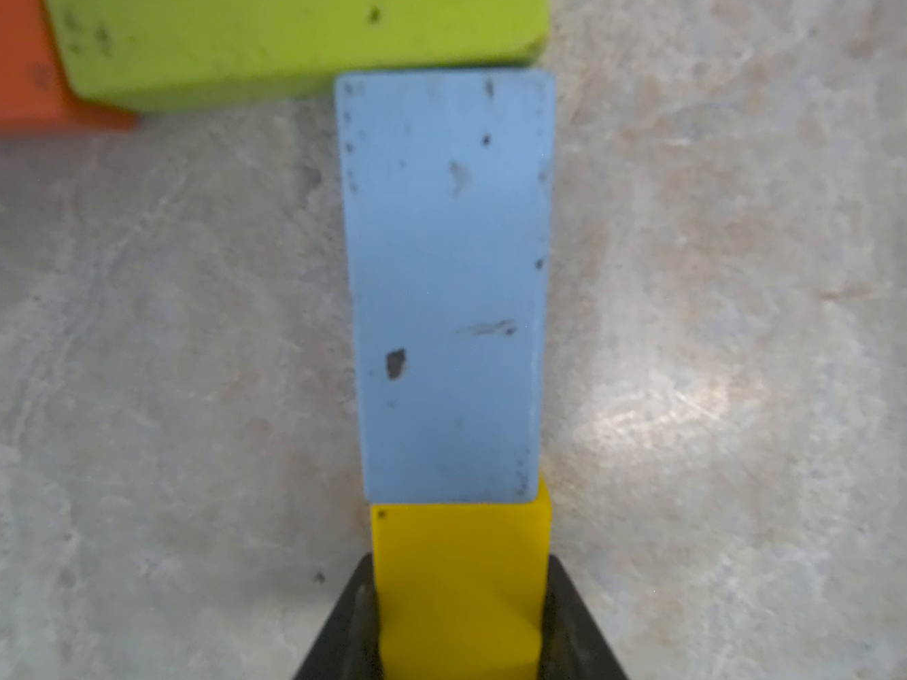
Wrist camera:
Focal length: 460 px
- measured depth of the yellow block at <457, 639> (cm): 8.1
